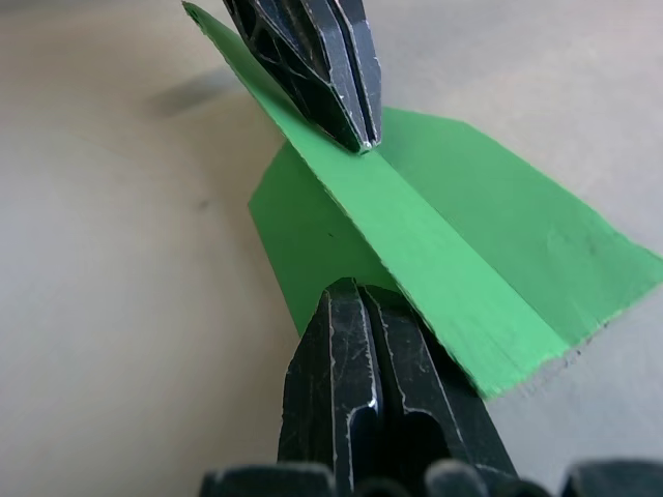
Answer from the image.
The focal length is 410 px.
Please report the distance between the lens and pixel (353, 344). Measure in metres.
0.067 m.

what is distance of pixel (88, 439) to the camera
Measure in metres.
0.083 m.

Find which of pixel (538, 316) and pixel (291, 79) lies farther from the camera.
Pixel (291, 79).

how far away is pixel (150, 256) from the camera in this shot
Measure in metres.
0.105 m.

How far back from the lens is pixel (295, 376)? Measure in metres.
0.067 m.

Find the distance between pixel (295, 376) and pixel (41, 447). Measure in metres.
0.059 m.

